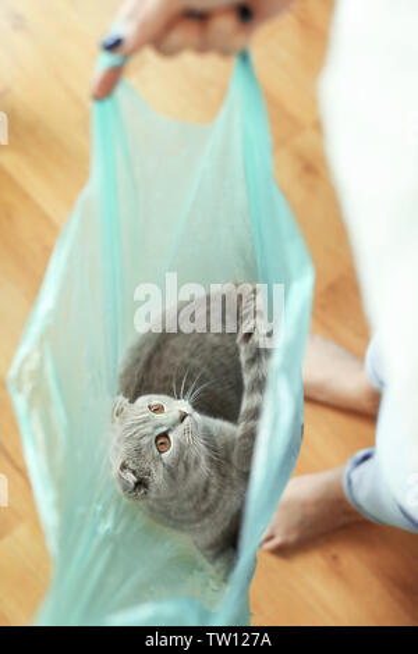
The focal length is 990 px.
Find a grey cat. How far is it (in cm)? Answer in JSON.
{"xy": [192, 426], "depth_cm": 87.9}
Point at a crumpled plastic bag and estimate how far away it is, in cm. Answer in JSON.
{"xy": [94, 329], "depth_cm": 86.8}
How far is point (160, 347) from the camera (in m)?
0.940
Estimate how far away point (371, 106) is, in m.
0.623
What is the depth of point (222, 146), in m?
0.861
